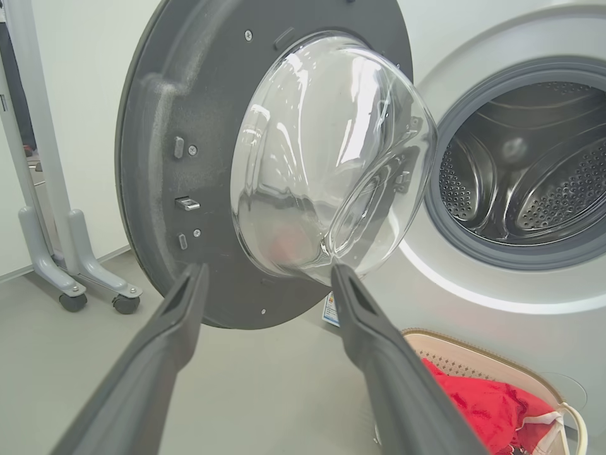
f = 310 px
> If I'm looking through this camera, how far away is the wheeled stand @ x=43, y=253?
30 in
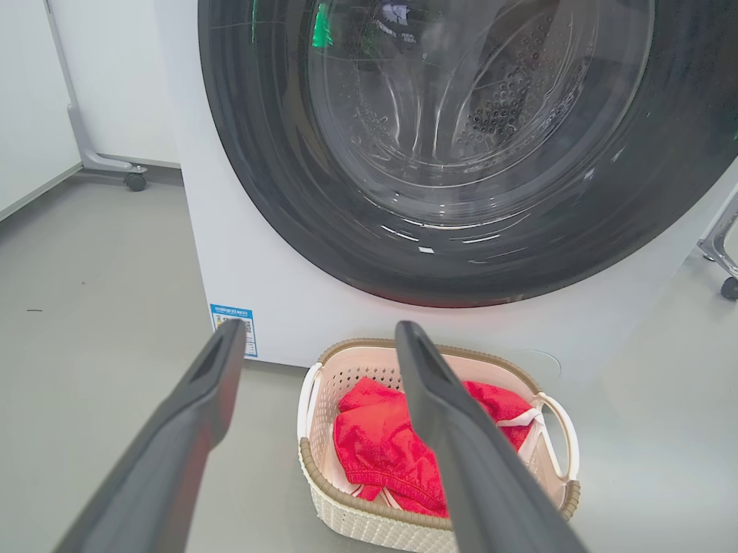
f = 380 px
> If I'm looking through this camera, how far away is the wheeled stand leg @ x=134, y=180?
43 in
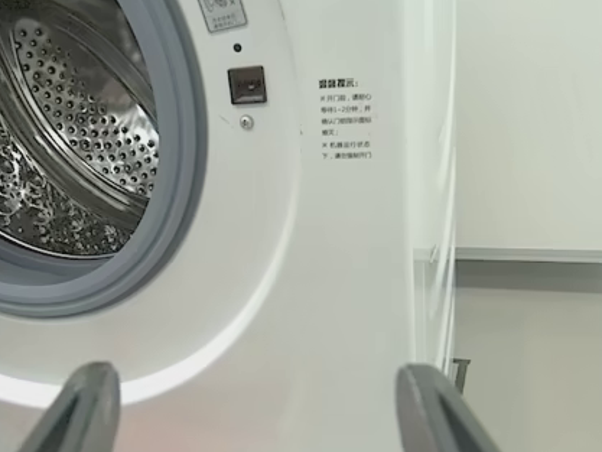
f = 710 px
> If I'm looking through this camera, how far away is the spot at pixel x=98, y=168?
33 in
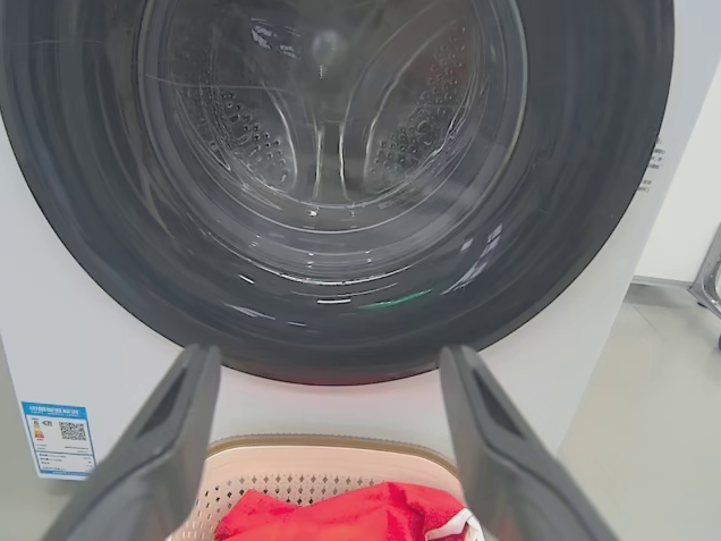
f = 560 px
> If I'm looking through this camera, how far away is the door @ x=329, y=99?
18 in
